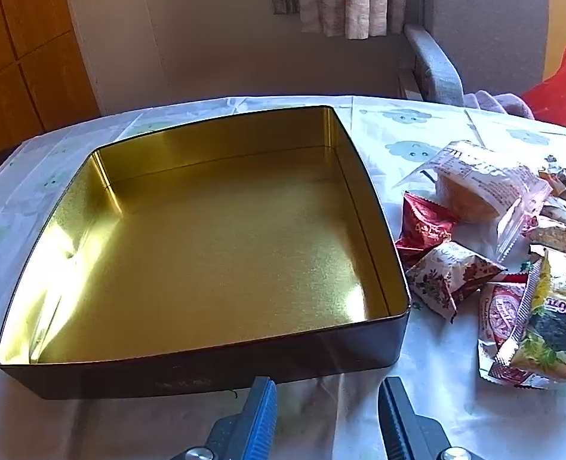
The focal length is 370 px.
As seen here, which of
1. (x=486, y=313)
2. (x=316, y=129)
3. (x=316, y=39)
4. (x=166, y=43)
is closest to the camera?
(x=486, y=313)

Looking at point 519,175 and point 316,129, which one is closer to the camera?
point 519,175

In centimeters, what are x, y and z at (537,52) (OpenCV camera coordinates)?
(75.1, -59.6, 84.0)

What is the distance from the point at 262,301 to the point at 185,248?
0.09 m

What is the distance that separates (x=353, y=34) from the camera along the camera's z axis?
3.179ft

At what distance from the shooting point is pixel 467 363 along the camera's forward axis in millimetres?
201

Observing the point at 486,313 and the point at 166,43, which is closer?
the point at 486,313

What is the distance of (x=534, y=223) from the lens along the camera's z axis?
10.48 inches

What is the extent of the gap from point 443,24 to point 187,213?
3.234 ft

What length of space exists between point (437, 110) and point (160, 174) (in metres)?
0.38

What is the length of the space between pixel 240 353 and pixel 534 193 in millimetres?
271

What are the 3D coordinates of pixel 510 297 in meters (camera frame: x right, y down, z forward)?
(0.157, 0.042, 0.215)

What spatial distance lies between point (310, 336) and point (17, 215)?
48.2 cm

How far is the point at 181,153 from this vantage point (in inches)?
15.80

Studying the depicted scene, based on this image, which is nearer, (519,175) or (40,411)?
(40,411)

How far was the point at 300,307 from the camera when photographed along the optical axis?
0.819ft

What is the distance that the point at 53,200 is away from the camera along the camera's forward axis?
0.43m

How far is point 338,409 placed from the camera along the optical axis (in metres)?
0.19

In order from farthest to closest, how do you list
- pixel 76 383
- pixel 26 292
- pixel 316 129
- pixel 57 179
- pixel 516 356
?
pixel 57 179
pixel 316 129
pixel 26 292
pixel 76 383
pixel 516 356

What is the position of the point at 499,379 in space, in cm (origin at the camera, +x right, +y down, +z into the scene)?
(12.7, 8.5, 17.5)

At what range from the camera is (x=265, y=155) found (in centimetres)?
40.5

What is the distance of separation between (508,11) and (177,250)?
3.719 ft

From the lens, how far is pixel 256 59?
1.38 m
